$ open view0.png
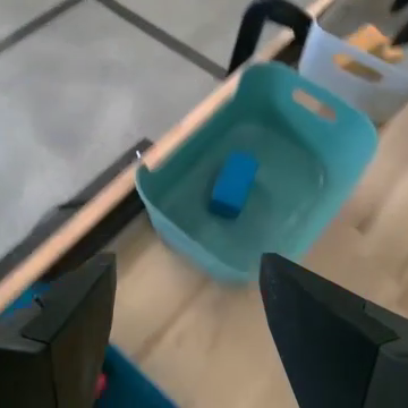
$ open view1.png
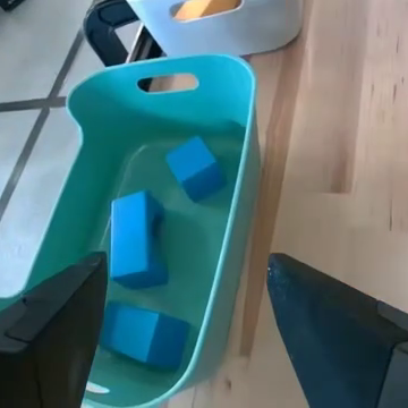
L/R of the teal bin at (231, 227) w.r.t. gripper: right
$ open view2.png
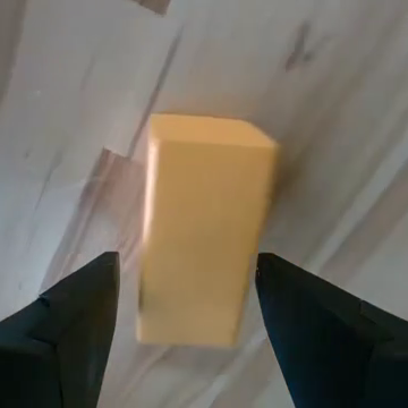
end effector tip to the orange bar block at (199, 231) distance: 0.022 m
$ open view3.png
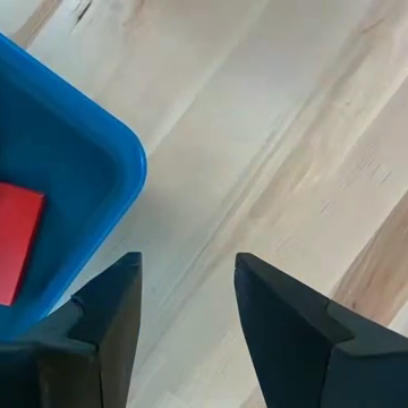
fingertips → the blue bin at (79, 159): 0.114 m
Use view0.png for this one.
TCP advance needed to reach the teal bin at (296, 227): 0.235 m
